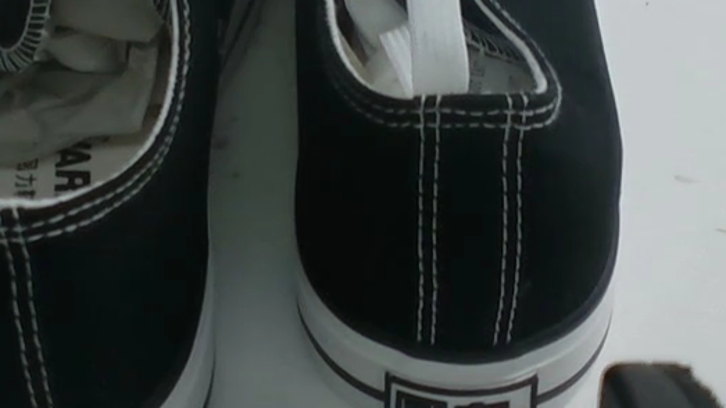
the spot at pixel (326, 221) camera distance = 0.248 metres.
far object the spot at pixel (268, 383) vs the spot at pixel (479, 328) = The spot at pixel (268, 383).
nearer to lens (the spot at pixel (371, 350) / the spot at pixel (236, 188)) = The spot at pixel (371, 350).
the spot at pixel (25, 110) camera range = 0.274 metres.
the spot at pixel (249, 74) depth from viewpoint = 0.349 metres.
